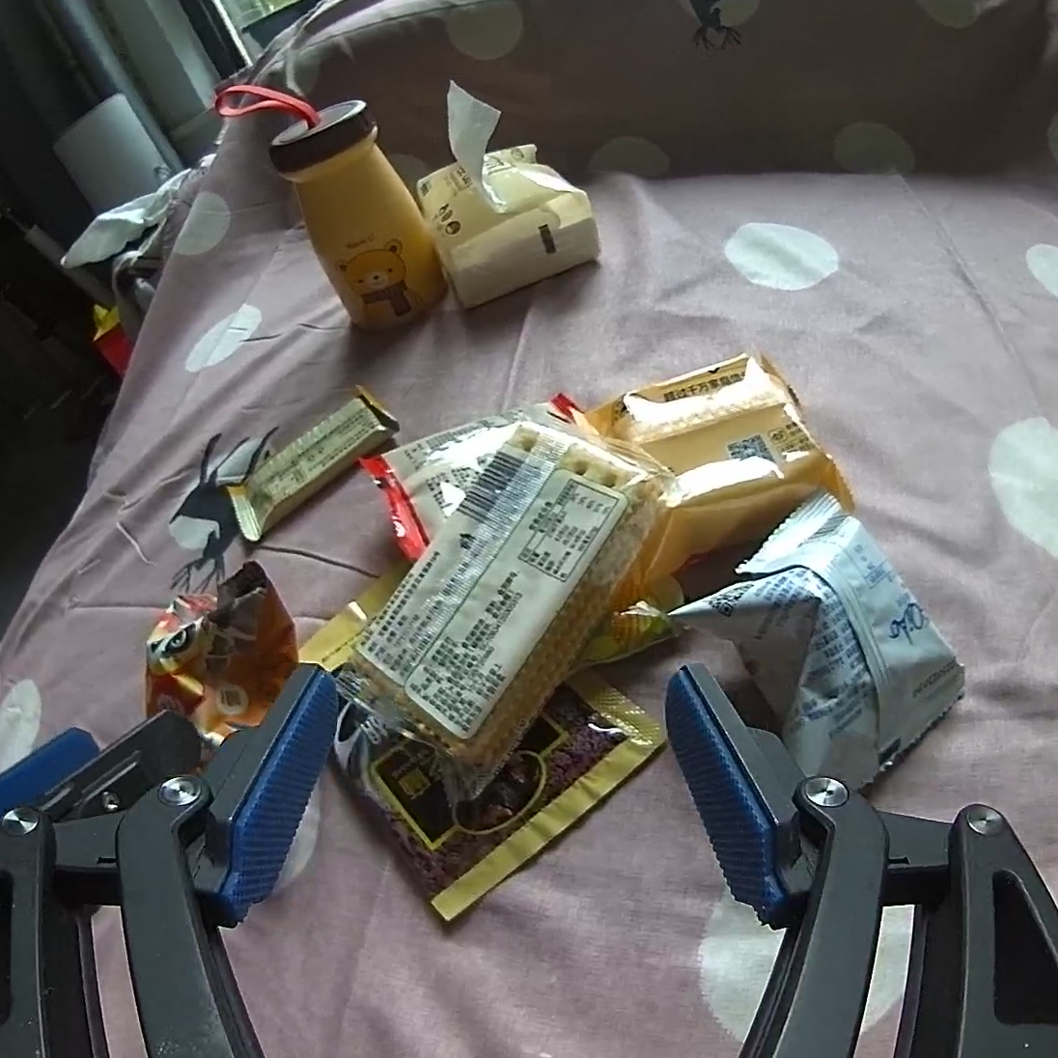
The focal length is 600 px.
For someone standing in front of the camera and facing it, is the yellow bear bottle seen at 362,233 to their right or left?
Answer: right
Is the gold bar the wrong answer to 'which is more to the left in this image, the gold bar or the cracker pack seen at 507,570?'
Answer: no
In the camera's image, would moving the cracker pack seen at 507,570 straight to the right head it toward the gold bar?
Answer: no
